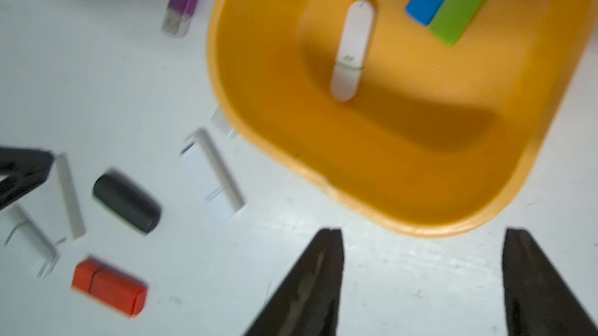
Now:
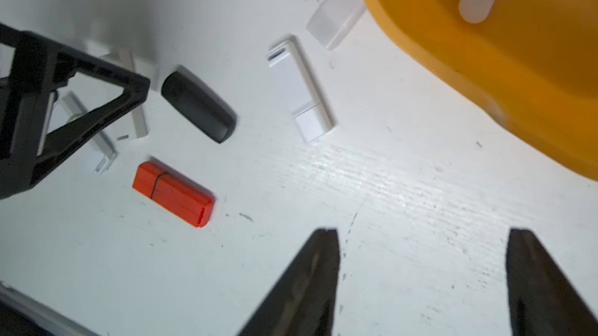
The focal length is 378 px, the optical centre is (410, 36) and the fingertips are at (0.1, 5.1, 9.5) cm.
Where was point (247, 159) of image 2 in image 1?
[173, 246]
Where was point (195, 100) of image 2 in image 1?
[122, 198]
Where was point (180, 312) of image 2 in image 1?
out of view
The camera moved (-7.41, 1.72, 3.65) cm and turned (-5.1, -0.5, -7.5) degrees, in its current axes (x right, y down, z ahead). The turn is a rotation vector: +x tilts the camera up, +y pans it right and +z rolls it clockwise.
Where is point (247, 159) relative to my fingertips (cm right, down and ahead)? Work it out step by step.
Match in image 1: (173, 246)
Lens distortion: small
Corrected for the turn = (173, 246) rotated by (5.1, 0.5, 7.5) degrees = (165, 173)
Shift in x = 165 - 247 = -82 px
Pixels from centre = 165 - 410 = -245 px
Depth = (focal length · move right - pixels from centre · move ahead) / shift = (378 · (-7.41) - (-245) · 3.65) / (-82) = (-2800.98 - (-894.25)) / (-82) = -1906.73 / (-82) = 23.3 cm
Right of the camera ≈ -10.1 cm
Down from the camera ≈ 7.1 cm
Offset = (right, down, depth) - fingertips = (-10.1, 7.1, 23.3) - (0.1, 5.1, 9.5) = (-10.2, 2.0, 13.8) cm
Between the fingers? no
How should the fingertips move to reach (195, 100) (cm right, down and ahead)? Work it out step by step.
Match in image 1: (122, 198)
Lens distortion: small
Corrected for the turn = (122, 198) rotated by (5.1, 0.5, 7.5) degrees = (119, 122)
Shift in x = 119 - 195 = -76 px
Pixels from centre = 119 - 410 = -291 px
Depth = (focal length · move right - pixels from centre · move ahead) / shift = (378 · (-7.41) - (-291) · 3.65) / (-76) = (-2800.98 - (-1062.15)) / (-76) = -1738.83 / (-76) = 22.9 cm
Right of the camera ≈ -13.1 cm
Down from the camera ≈ 3.7 cm
Offset = (right, down, depth) - fingertips = (-13.1, 3.7, 22.9) - (0.1, 5.1, 9.5) = (-13.2, -1.4, 13.4) cm
Between the fingers? no
